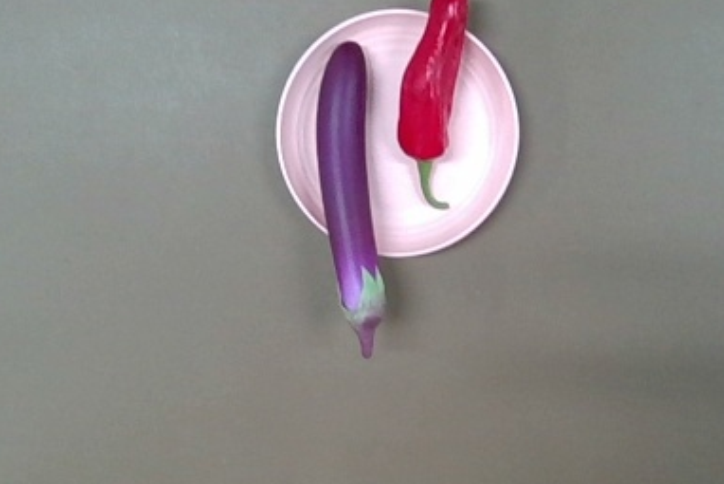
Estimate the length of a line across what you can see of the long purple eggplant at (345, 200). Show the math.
Actual size ~ 3.6 cm
Opposite edges: (323, 202), (368, 199)
Size in the image = sqrt((368 - 323)**2 + (202 - 199)**2) = 45 px
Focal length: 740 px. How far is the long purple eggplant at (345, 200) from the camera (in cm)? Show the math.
Depth = focal length * actual size / size in the image = 740 * 3.6 / 45 = 59.2 cm
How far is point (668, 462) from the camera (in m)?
0.668
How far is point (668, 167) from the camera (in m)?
0.619
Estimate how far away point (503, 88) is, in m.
0.591
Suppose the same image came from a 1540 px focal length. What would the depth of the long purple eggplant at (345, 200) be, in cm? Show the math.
Depth = focal length * actual size / size in the image = 1540 * 3.6 / 45 = 123.2 cm
